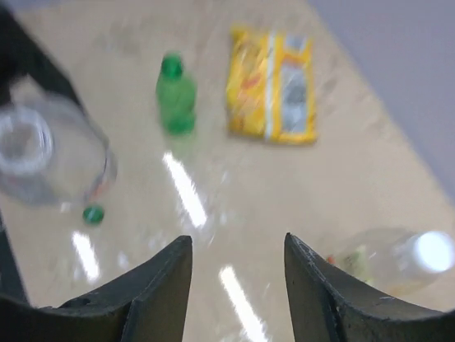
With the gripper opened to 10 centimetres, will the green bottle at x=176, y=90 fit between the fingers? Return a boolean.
true
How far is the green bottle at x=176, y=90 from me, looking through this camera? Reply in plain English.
The depth is 46.4 centimetres.
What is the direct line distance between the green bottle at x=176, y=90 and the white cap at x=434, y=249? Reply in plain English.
About 37.9 centimetres apart.
